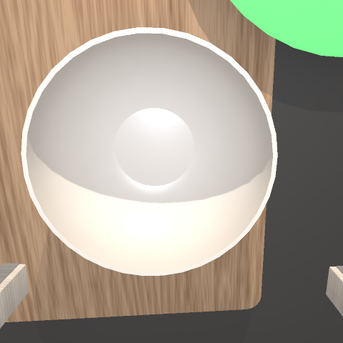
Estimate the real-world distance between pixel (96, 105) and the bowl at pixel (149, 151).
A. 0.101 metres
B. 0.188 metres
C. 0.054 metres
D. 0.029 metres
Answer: C
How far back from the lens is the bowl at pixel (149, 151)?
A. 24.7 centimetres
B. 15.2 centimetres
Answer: A
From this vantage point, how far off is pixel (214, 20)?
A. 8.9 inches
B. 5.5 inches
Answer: A
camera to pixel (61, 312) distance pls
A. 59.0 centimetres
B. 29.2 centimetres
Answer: B
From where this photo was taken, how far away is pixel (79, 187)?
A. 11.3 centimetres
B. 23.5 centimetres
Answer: B
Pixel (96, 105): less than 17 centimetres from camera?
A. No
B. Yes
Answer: A
